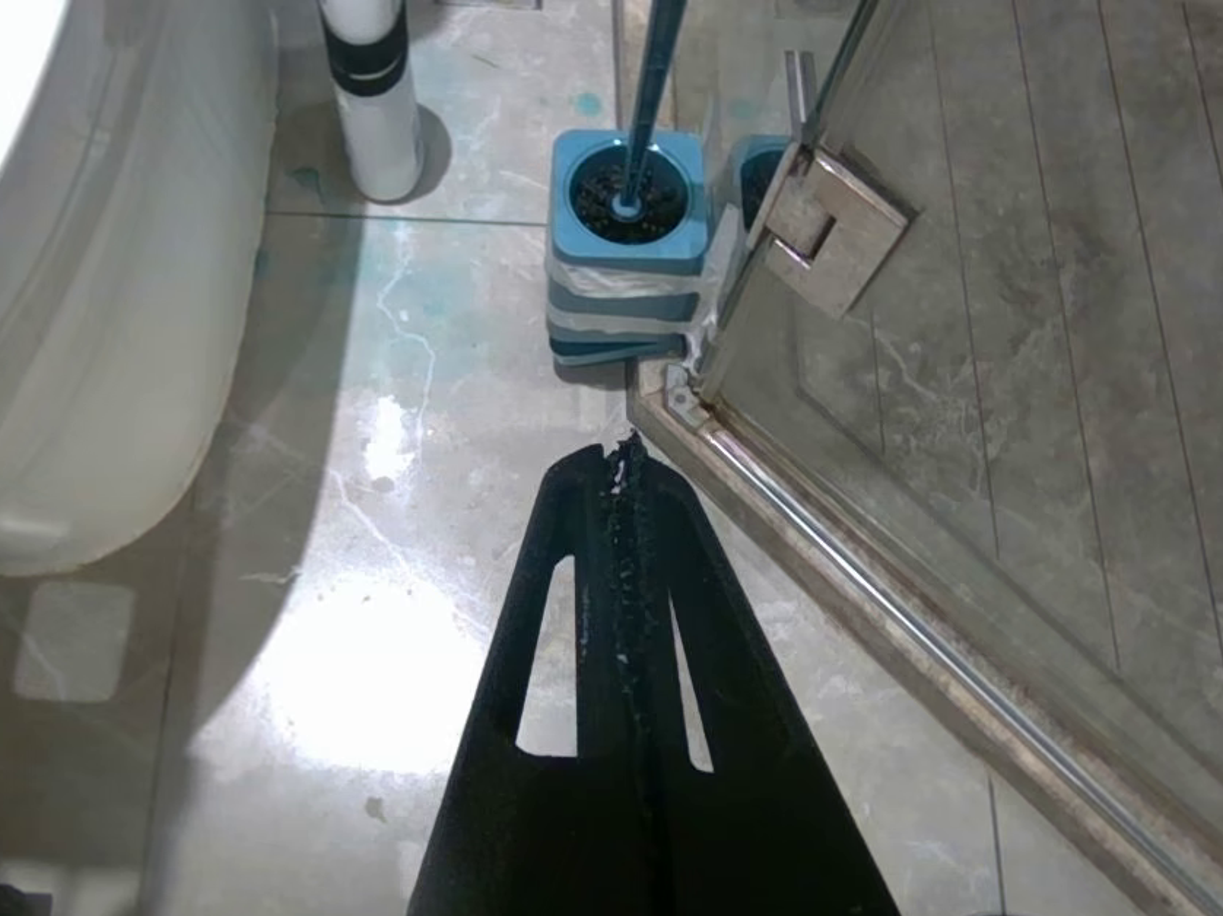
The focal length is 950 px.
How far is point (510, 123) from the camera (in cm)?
80.6
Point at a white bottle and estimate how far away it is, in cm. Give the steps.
Location: (377, 92)
Edges: (338, 103), (413, 92)
Span in pixels = sqrt((413 - 338)^2 + (103 - 92)^2) = 76 px
Physical span: about 5.4 cm
Distance from the camera = focal length * physical span / span in pixels = 950 * 5.4 / 76 = 67.5 cm
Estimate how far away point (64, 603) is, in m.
0.680
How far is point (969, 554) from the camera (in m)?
0.562
